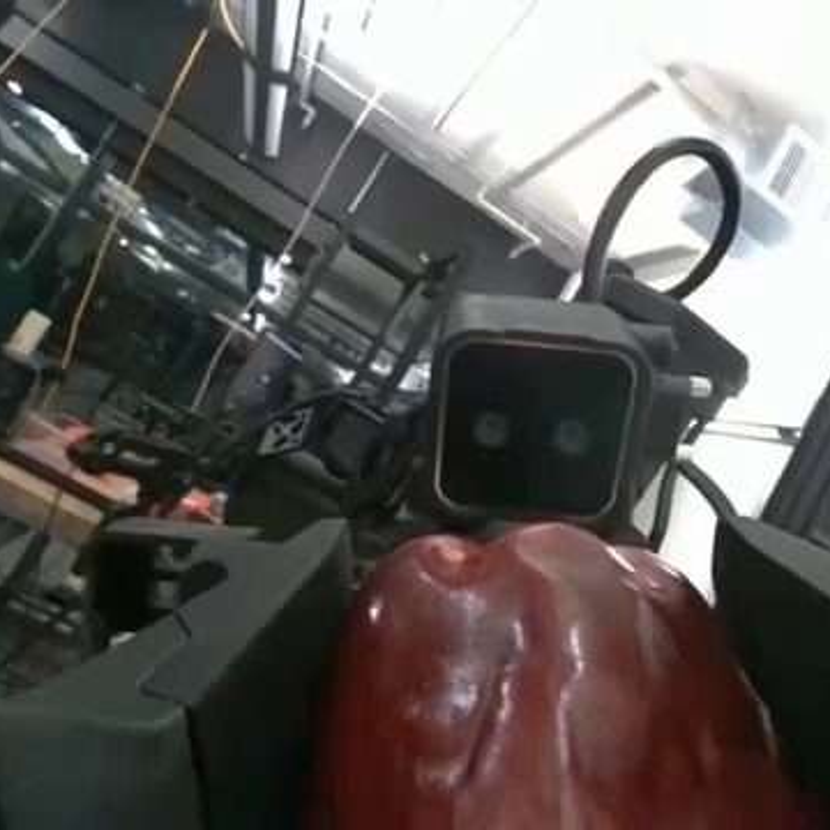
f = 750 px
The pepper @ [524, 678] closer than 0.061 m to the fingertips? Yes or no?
Yes.
